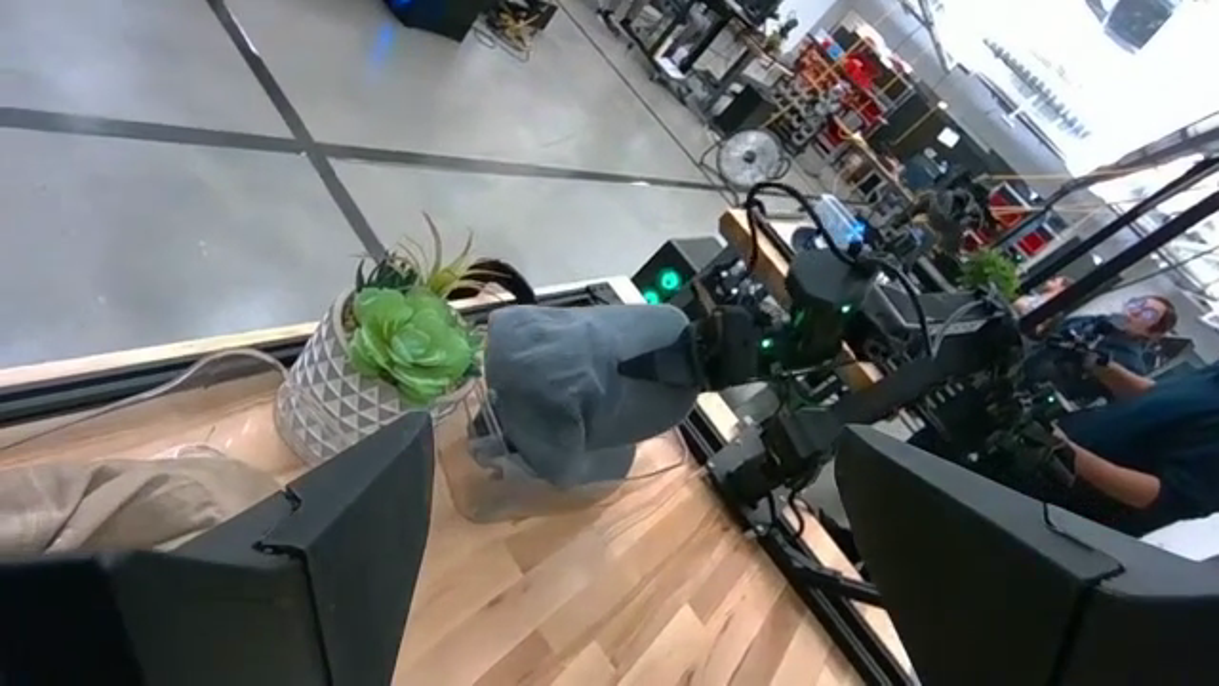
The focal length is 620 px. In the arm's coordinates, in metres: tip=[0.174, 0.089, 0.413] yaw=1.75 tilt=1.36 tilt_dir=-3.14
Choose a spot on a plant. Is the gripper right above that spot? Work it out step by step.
Plant: at (412, 349)
Spot straight below the gripper: below the picture
Offset right in the picture ~ -0.004 m
Offset up in the picture ~ 0.304 m
Picture right, in the arm's axes = (cos(yaw), sin(yaw)) = (cos(1.75), sin(1.75)) = (-0.178, 0.984)
Picture up, in the arm's axes = (-sin(yaw), cos(yaw)) = (-0.984, -0.178)
Move = offset right * picture right + offset up * picture up = -0.004 * (-0.178, 0.984) + 0.304 * (-0.984, -0.178) = (-0.298, -0.058) m
New position = tip + move = (0.174, 0.089) + (-0.298, -0.058) = (-0.124, 0.031) m
Distance to move = sqrt((-0.298)**2 + (-0.058)**2) = 0.304 m
Lined up (within 0.02 m)? 0.304 >= 0.02, so no
